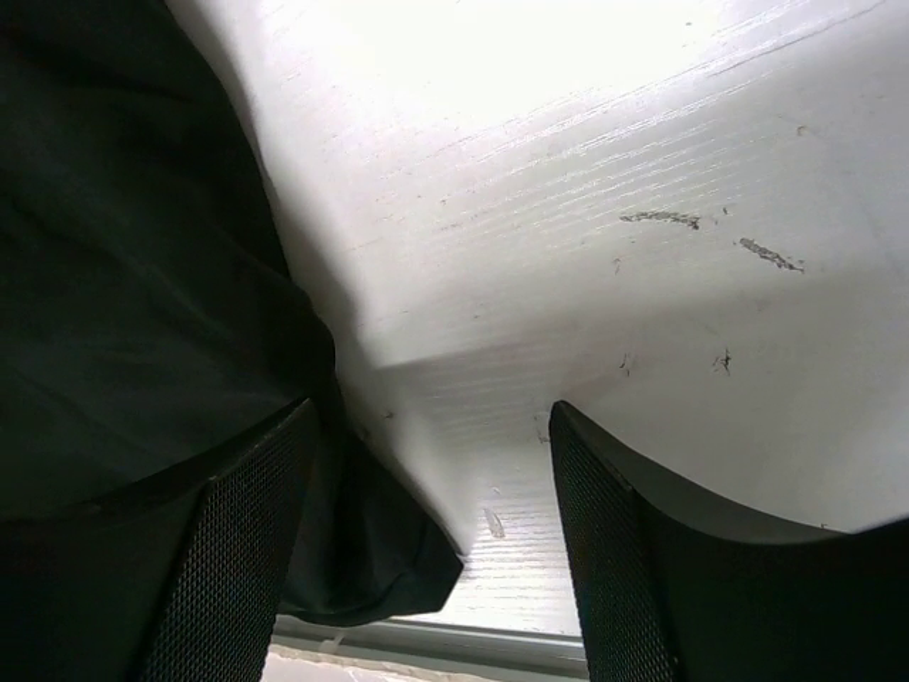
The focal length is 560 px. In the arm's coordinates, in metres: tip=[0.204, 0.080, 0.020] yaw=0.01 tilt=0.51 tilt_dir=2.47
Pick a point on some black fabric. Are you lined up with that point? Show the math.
Black fabric: at (159, 327)
Where the gripper would land: (452, 383)
Error right in the picture ≈ -0.065 m
Error up in the picture ≈ 0.024 m
Picture right, in the arm's axes = (cos(yaw), sin(yaw)) = (cos(0.01), sin(0.01)) = (1.000, 0.010)
Picture up, in the arm's axes = (-sin(yaw), cos(yaw)) = (-0.010, 1.000)
Move = error right × picture right + error up × picture up = -0.065 × (1.000, 0.010) + 0.024 × (-0.010, 1.000) = (-0.065, 0.023) m
Goal = tip + move = (0.204, 0.080) + (-0.065, 0.023) = (0.139, 0.103) m
Distance to move = √((-0.065)² + 0.023²) = 0.069 m
Lined up (within 0.02 m)? 0.069 ≥ 0.02, so no
